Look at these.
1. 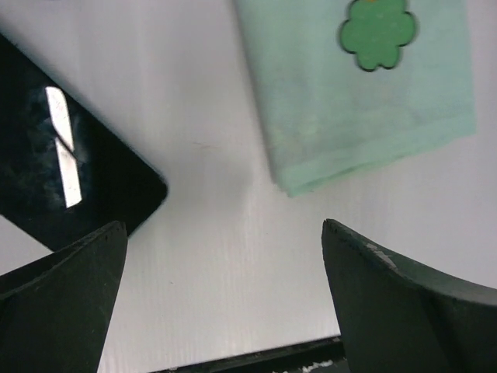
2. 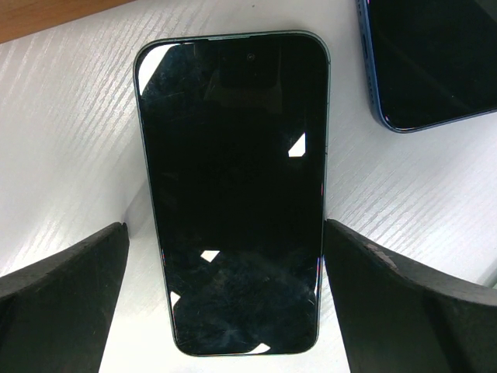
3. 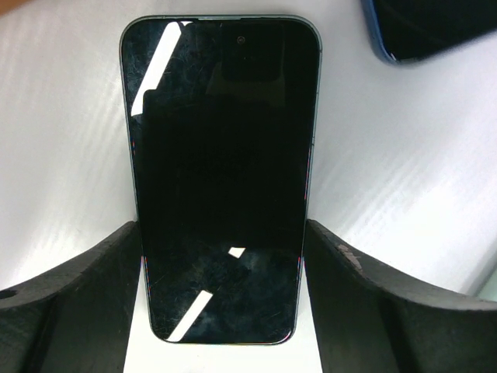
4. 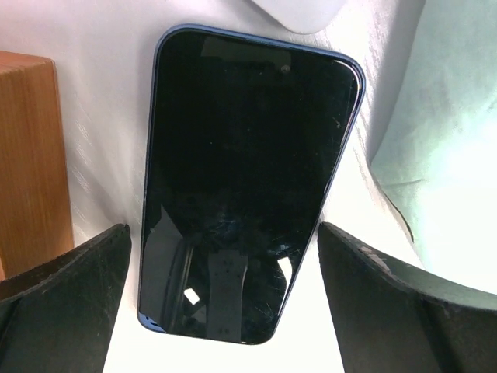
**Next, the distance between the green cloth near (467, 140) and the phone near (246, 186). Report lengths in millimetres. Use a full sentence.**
The segment joining the green cloth near (467, 140) and the phone near (246, 186) has a length of 74 millimetres.

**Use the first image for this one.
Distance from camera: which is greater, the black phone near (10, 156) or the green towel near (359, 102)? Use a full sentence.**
Between the green towel near (359, 102) and the black phone near (10, 156), the one that lies farther from the camera is the green towel.

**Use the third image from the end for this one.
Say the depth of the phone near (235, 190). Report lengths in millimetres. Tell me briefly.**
The phone near (235, 190) is at a depth of 138 millimetres.

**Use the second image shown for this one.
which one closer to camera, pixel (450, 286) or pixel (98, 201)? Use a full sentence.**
In the depth comparison of pixel (450, 286) and pixel (98, 201), the closer one is pixel (450, 286).

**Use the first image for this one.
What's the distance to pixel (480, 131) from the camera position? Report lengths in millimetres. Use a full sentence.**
The estimated depth of pixel (480, 131) from the camera is 247 millimetres.

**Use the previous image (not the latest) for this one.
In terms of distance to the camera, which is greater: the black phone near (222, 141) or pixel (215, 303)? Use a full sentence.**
Looking at the black phone near (222, 141) and pixel (215, 303), the one further back is pixel (215, 303).

